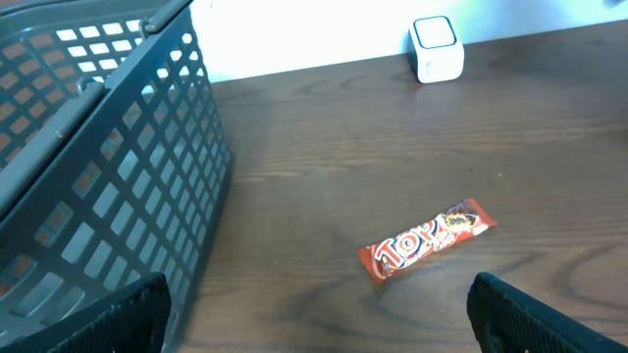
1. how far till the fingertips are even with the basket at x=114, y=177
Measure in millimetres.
It's 141 millimetres.
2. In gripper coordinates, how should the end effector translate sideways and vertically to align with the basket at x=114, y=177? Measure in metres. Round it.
It's 0.15 metres left and 0.03 metres down in the gripper's frame.
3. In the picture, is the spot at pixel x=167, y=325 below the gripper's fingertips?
Yes.
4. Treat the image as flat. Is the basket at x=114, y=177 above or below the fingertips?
The basket at x=114, y=177 appears above the fingertips in the image.
